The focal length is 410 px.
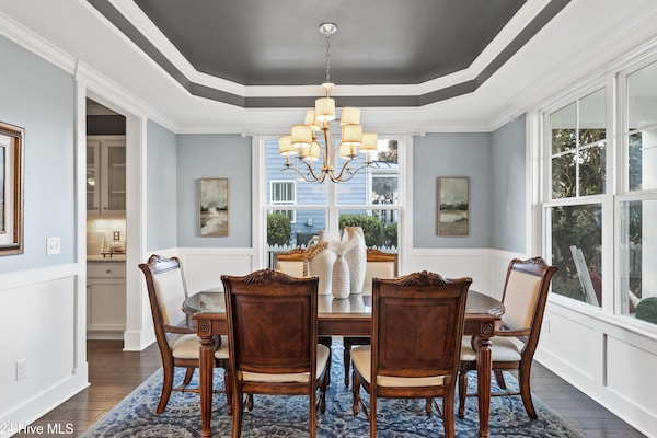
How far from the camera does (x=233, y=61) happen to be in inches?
147

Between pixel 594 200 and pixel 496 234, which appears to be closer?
pixel 594 200

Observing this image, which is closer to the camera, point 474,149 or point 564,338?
point 564,338

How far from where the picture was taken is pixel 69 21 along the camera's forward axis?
2.46 meters

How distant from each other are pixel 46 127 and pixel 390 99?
314 cm

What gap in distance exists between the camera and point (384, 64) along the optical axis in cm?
386

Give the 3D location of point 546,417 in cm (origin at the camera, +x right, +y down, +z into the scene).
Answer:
(141, 128, 269)

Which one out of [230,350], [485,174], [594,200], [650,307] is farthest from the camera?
[485,174]

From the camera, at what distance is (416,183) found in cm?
507

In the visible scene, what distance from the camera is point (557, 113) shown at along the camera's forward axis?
146 inches

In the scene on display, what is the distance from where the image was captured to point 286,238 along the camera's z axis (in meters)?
5.23

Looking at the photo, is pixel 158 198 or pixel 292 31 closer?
pixel 292 31

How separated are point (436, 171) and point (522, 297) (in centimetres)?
255

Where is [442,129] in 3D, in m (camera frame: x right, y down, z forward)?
(1.38, -1.08, 5.01)

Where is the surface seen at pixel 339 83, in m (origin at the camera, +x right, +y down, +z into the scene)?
(0.12, -1.42, 4.34)

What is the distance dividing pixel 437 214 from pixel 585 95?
2.13m

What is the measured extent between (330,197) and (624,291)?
319 centimetres

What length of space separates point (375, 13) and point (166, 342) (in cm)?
262

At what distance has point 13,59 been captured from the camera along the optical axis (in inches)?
99.0

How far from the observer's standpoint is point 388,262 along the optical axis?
3.51m

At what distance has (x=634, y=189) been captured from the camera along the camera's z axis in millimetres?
2739

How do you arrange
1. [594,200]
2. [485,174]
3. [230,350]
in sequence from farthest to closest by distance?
[485,174] > [594,200] > [230,350]

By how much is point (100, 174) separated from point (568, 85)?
15.2 feet
